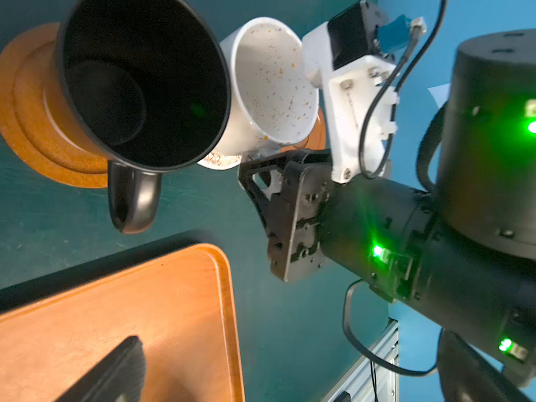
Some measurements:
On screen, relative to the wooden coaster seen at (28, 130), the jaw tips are lower.
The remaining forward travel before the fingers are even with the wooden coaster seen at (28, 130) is 125 mm.
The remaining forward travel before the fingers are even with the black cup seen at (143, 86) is 181 mm.
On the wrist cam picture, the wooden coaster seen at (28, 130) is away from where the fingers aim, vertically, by 25 mm up.
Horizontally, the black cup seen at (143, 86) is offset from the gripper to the left.
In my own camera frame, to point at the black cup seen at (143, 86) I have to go up.
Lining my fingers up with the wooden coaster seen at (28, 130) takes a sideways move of 167 mm left.
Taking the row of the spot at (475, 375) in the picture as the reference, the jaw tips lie above it.
